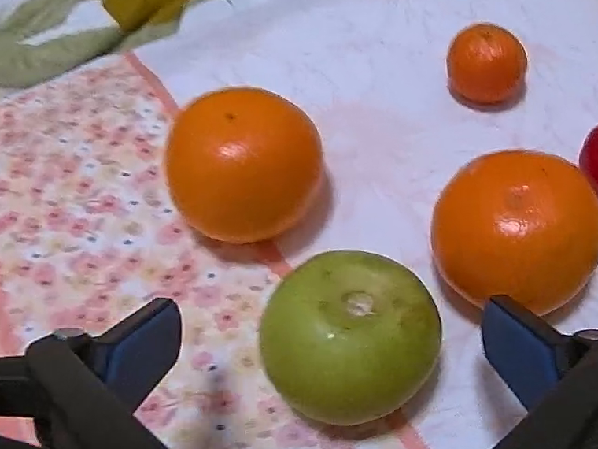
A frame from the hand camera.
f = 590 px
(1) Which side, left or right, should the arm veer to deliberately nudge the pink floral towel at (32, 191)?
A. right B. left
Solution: B. left
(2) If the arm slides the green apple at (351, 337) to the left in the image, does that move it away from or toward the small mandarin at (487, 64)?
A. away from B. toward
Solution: A. away from
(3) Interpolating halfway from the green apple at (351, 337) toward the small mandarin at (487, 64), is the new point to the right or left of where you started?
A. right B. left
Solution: A. right
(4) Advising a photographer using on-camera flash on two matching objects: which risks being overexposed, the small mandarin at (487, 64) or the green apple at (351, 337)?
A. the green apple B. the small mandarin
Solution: A. the green apple
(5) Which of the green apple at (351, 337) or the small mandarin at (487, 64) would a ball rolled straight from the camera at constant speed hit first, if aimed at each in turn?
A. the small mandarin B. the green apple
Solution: B. the green apple
